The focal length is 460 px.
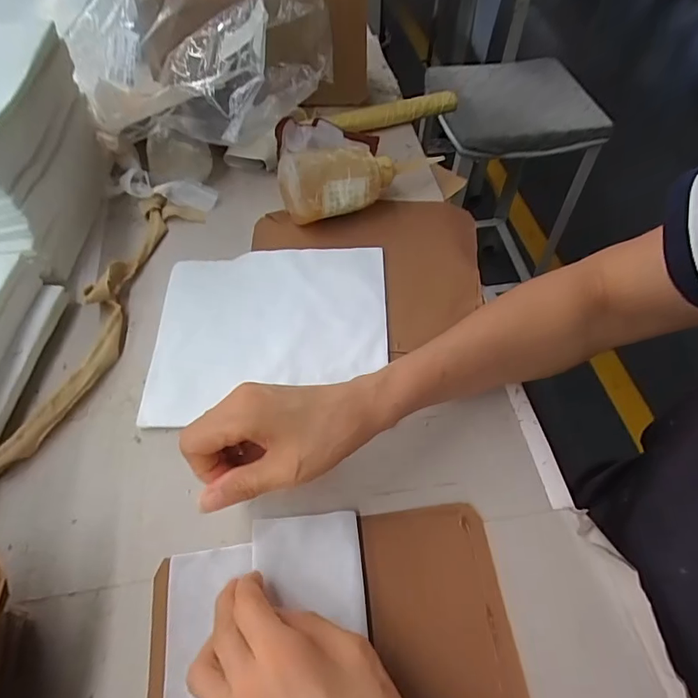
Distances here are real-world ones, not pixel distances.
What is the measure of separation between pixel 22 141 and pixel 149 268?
5.39 inches

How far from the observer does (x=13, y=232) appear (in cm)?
40.2

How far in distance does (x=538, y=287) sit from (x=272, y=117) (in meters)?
0.340

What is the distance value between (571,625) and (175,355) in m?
0.348

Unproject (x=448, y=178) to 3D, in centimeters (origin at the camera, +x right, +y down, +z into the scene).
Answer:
(11.4, -19.2, 54.2)

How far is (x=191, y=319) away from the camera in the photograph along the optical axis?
0.409m

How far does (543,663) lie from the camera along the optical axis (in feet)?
0.852

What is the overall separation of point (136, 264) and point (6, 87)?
0.278 metres

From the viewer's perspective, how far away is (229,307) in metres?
0.423

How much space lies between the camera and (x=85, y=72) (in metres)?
0.612

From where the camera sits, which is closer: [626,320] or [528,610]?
[528,610]

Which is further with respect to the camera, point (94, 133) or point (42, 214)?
point (94, 133)

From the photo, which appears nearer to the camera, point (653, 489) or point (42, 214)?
point (653, 489)

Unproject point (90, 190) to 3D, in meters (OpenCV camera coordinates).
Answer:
(-0.274, -0.166, 0.501)

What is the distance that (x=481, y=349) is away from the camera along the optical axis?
1.046 feet

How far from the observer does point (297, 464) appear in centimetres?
25.8

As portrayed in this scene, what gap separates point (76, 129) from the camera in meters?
0.494

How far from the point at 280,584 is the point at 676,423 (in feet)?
0.905

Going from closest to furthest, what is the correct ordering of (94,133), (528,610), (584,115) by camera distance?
(528,610), (94,133), (584,115)

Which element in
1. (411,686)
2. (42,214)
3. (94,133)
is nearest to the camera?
(411,686)

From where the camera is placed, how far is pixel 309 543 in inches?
11.74

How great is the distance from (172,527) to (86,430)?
117 millimetres

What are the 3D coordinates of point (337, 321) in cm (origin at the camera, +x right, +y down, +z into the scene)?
(-1.0, -2.4, 42.1)
